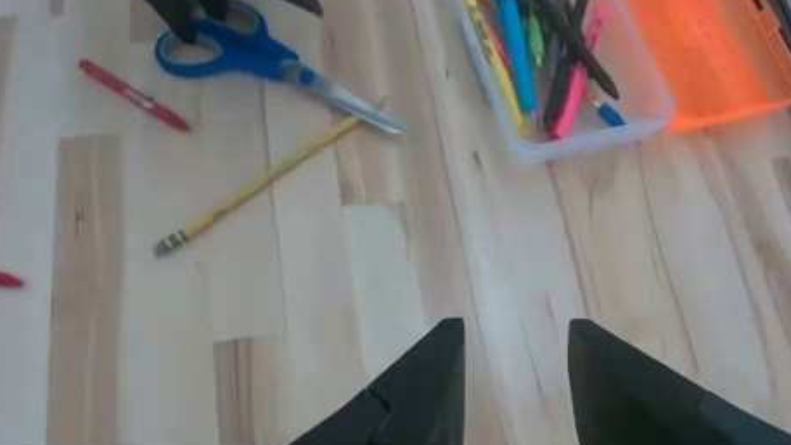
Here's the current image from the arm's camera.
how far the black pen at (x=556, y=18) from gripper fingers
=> ~397 millimetres
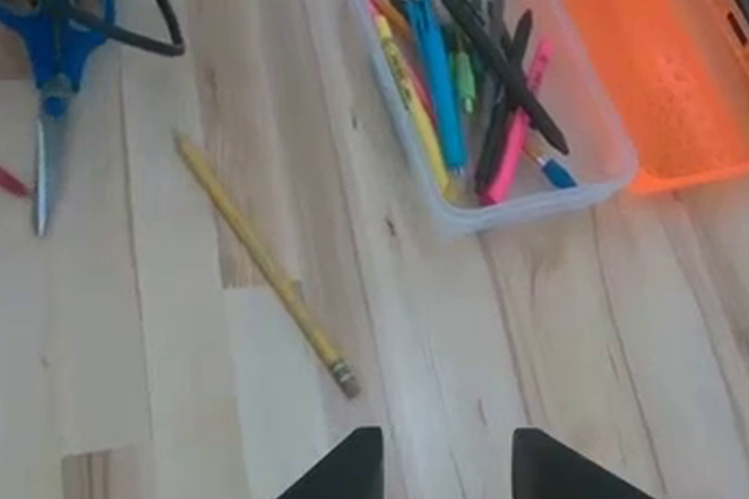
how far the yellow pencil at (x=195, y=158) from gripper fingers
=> ~342 millimetres
